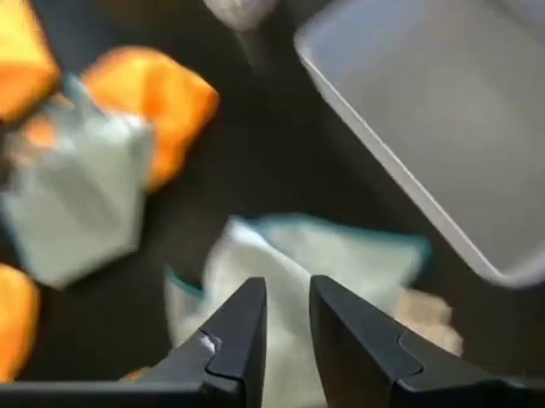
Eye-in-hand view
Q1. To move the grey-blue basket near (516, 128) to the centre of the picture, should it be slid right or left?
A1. Left.

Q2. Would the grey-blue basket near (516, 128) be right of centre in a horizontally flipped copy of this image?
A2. No.

